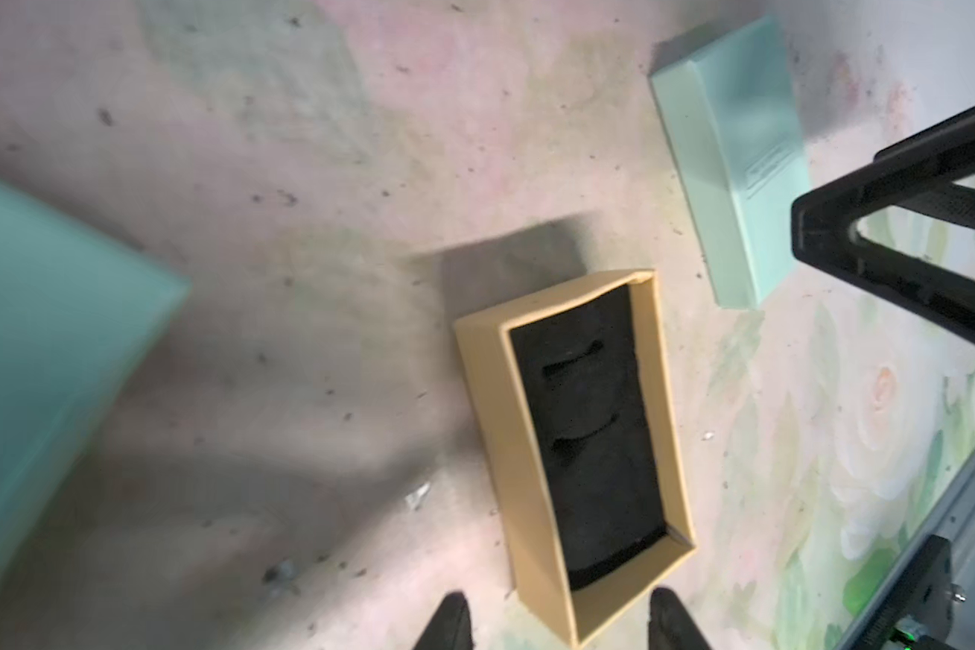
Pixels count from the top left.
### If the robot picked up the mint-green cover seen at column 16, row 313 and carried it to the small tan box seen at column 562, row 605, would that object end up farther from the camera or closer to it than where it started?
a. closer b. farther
b

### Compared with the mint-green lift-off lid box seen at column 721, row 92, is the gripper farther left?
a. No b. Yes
b

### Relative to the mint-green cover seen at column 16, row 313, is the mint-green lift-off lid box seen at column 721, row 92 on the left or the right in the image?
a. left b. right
b

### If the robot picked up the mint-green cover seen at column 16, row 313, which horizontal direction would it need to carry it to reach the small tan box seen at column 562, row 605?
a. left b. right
b

